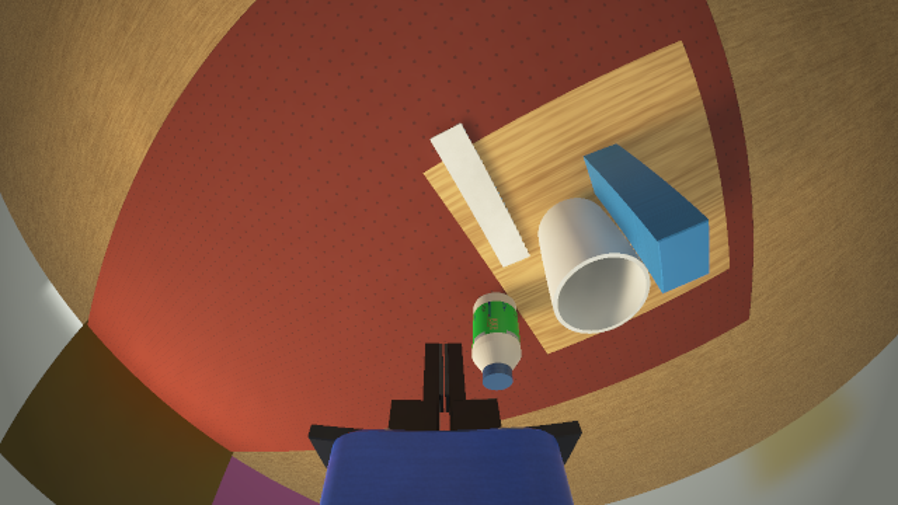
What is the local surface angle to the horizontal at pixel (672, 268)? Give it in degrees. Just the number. 0
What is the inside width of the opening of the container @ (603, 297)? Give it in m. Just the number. 0.08
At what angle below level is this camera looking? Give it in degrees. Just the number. 57
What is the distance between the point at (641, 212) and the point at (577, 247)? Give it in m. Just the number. 0.07
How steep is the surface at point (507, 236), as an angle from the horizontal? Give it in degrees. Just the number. 0
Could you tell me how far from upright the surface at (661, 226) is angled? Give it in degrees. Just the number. 0
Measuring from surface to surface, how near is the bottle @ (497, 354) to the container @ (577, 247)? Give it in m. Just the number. 0.07
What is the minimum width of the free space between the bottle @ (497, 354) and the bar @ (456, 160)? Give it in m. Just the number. 0.04
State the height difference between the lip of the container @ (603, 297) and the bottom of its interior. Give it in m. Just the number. 0.10
